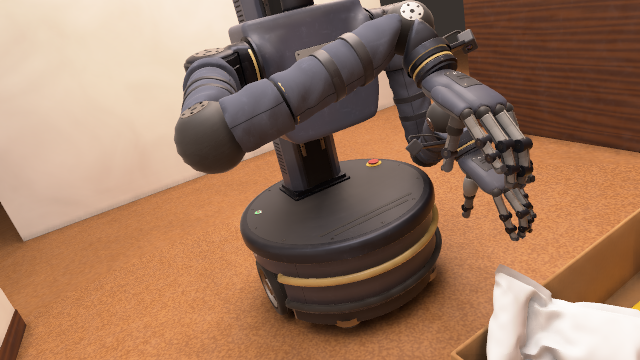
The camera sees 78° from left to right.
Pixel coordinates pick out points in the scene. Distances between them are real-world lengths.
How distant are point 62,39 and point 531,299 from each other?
219.5 centimetres

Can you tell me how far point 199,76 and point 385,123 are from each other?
6.464ft

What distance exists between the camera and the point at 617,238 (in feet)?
2.730

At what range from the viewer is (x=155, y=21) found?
6.793 feet

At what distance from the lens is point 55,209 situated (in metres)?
2.071

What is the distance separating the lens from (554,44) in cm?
158.0

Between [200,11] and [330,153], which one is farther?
[200,11]

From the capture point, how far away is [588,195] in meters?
1.279

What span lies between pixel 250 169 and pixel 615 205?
1.694 metres

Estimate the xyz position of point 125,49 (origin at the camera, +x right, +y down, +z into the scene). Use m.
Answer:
(-0.994, -0.667, 2.040)

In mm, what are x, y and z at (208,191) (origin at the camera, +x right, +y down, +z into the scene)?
(-590, 61, 2114)

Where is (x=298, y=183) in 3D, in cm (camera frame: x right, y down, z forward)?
(-6.0, 1.0, 111.4)

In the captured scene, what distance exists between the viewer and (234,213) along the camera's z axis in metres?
1.776

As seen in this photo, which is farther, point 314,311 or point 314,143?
point 314,143

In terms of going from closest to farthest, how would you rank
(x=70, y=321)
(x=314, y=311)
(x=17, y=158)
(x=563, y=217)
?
(x=314, y=311) < (x=563, y=217) < (x=70, y=321) < (x=17, y=158)

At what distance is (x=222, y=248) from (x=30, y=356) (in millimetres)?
640

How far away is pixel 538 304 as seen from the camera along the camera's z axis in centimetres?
68.7

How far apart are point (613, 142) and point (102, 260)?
2.071 meters

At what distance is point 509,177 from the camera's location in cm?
45.7

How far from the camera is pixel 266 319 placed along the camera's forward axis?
42.63 inches

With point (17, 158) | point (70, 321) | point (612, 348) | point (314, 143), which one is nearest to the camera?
point (612, 348)

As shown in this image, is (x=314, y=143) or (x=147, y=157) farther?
(x=147, y=157)

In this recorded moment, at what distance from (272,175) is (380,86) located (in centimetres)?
114.8
